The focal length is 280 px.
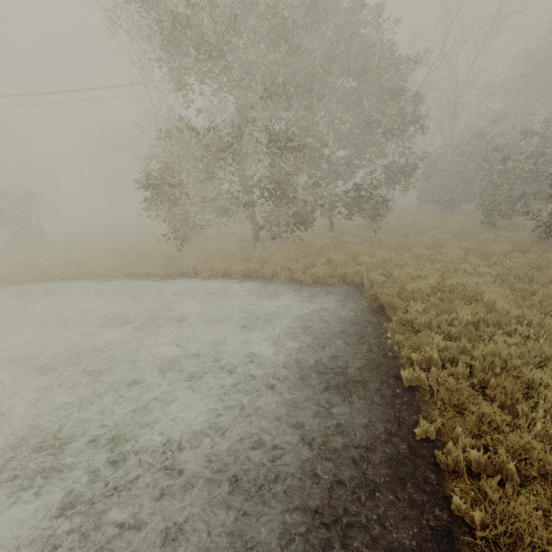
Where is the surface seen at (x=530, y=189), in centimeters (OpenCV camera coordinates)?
(1414, -483, 1537)

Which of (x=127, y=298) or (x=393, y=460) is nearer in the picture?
(x=393, y=460)

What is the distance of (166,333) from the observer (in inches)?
327

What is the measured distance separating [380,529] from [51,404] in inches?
257

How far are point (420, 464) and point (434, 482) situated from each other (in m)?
0.25

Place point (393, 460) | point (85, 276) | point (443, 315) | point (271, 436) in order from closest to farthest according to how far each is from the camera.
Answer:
point (393, 460) → point (271, 436) → point (443, 315) → point (85, 276)

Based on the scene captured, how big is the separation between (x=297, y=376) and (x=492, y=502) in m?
3.36

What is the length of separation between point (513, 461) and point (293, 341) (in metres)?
4.41

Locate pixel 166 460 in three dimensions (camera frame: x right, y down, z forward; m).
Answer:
(-1.69, 2.84, 4.25)

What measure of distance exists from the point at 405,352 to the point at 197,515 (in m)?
4.75

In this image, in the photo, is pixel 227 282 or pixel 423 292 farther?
pixel 227 282

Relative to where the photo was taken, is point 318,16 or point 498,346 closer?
point 498,346

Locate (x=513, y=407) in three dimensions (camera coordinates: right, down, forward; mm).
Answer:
(3652, 2022, 4242)

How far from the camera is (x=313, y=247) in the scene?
50.0 ft

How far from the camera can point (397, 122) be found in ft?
44.2

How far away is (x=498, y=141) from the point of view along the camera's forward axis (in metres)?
13.9

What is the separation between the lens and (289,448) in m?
4.21

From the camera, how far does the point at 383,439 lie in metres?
4.17

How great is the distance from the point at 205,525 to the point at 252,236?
15.8 meters

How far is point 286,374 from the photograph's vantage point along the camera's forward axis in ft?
19.2

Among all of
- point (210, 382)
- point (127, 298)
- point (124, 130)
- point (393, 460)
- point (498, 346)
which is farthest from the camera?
point (124, 130)

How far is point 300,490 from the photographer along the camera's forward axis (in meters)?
3.61

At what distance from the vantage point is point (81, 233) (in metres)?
29.9
